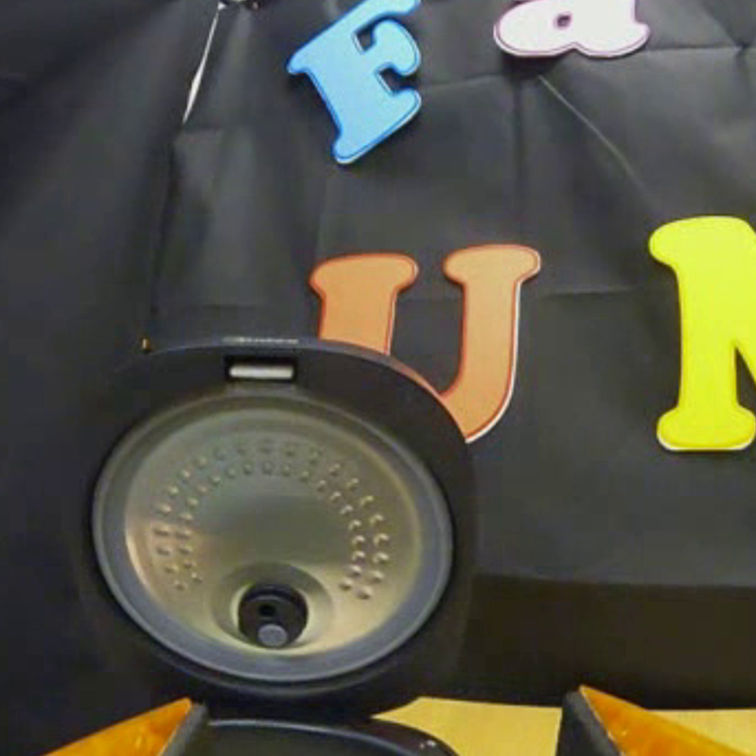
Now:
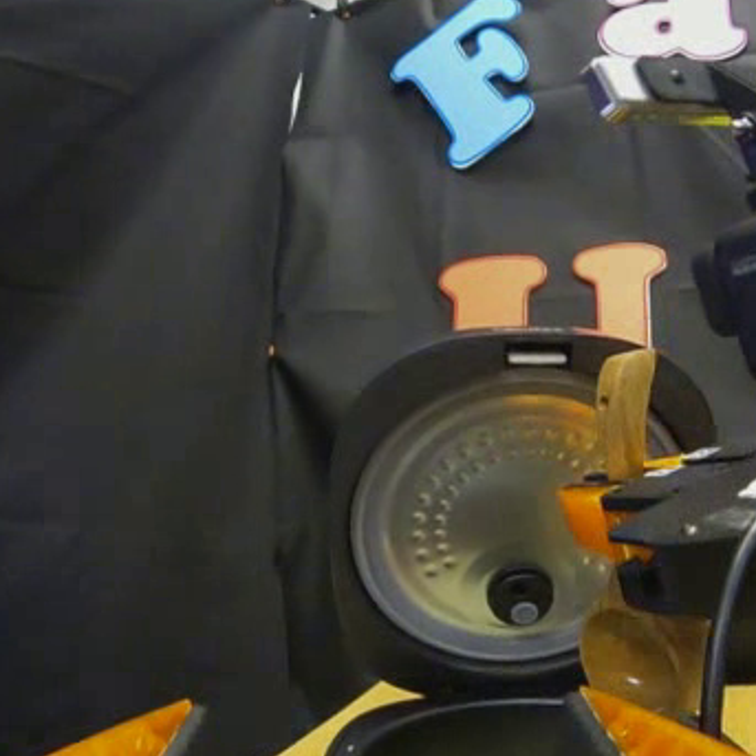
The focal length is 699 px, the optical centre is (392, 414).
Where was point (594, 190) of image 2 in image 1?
[475, 189]
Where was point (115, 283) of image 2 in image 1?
out of view
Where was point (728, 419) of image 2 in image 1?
[580, 434]
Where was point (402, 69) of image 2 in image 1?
[297, 61]
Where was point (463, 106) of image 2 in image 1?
[352, 100]
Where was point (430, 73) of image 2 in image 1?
[324, 66]
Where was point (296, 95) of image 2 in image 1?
[194, 87]
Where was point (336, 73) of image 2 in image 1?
[236, 65]
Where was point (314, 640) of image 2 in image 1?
hidden
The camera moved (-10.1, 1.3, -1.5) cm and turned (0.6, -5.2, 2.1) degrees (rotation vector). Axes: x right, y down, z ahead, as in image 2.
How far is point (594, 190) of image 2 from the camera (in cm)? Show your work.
Same point in image 1: (475, 189)
Lens distortion: too large to triangulate
Estimated depth ≈ 85.8 cm
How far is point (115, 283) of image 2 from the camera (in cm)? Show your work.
Same point in image 1: out of view, so can't triangulate
Estimated depth ≈ 88.5 cm
